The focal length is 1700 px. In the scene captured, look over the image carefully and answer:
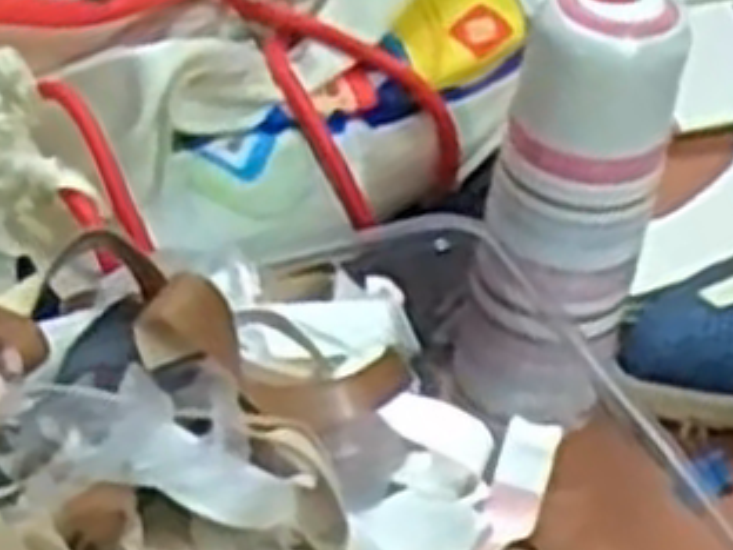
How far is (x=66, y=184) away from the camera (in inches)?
28.01

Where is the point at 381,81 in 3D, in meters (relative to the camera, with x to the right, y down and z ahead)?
(0.007, -0.089, 0.786)

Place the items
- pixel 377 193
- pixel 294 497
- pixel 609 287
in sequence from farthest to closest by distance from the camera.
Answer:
pixel 377 193
pixel 609 287
pixel 294 497

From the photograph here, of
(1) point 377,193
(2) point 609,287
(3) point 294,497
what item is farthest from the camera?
(1) point 377,193

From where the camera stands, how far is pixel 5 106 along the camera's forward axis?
28.44 inches

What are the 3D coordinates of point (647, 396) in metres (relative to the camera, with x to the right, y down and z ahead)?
(0.121, 0.053, 0.741)

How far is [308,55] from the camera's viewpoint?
2.546ft

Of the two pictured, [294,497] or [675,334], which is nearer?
[294,497]

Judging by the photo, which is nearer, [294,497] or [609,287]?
[294,497]

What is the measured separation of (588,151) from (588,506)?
0.495 ft

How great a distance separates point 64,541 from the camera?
0.455 metres

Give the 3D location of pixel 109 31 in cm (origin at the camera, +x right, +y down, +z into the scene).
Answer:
(-12.1, -11.3, 79.5)

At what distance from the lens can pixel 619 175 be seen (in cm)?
65.9

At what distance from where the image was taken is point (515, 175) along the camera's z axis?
2.192 feet

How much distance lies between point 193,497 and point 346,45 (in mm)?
359

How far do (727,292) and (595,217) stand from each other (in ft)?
0.338

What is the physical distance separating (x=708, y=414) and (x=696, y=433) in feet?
0.033

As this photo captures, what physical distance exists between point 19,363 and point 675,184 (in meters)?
0.487

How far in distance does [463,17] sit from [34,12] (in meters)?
0.199

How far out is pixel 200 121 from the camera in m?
0.742

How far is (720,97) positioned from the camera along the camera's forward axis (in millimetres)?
903

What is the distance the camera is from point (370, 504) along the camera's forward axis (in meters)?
0.553
